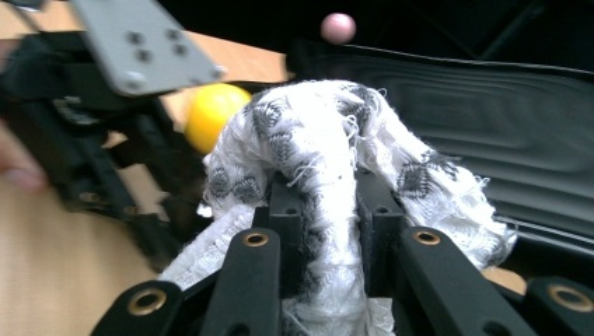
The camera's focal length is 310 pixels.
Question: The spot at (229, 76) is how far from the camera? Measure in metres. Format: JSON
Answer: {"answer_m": 0.411}

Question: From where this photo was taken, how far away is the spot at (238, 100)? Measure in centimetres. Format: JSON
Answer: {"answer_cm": 12.1}

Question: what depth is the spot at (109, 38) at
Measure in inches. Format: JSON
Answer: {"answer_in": 4.5}

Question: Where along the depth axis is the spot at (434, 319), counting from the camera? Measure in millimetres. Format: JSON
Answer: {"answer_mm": 52}

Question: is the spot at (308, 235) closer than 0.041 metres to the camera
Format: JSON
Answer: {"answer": false}

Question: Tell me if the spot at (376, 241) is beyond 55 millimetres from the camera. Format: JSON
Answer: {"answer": true}

